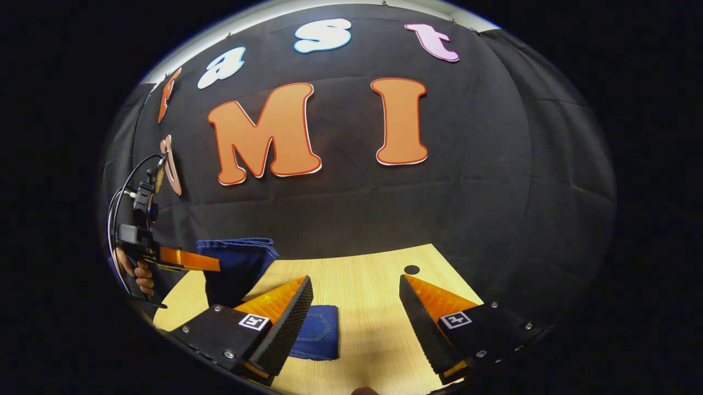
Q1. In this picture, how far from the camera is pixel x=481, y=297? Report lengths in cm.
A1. 58.0 cm.

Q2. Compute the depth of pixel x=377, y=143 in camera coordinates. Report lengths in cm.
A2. 48.4 cm.

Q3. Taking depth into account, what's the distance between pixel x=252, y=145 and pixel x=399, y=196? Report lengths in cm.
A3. 49.4 cm.

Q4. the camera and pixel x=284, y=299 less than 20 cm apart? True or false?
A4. True.

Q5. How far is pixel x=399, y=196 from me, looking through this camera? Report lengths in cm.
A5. 56.3 cm.

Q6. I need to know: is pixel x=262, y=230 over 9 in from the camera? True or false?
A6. True.

